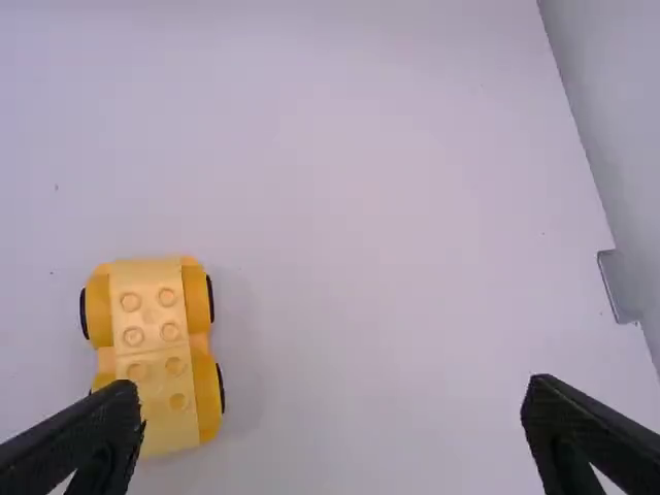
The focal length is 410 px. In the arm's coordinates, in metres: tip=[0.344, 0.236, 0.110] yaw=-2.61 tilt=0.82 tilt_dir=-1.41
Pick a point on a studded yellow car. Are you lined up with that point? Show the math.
Studded yellow car: pixel (145, 308)
Spot straight below the gripper: (239, 388)
Gap right in the picture ~ -0.051 m
Gap up in the picture ~ 0.036 m
Picture right, in the arm's axes = (cos(yaw), sin(yaw)) = (cos(-2.61), sin(-2.61)) = (-0.862, -0.507)
Picture up, in the arm's axes = (-sin(yaw), cos(yaw)) = (0.507, -0.862)
Move = gap right * picture right + gap up * picture up = -0.051 * (-0.862, -0.507) + 0.036 * (0.507, -0.862) = (0.062, -0.005) m
Goal = tip + move = (0.344, 0.236) + (0.062, -0.005) = (0.406, 0.231) m
Distance to move = sqrt(0.062**2 + (-0.005)**2) = 0.062 m
Lined up (within 0.02 m)? 0.062 >= 0.02, so no
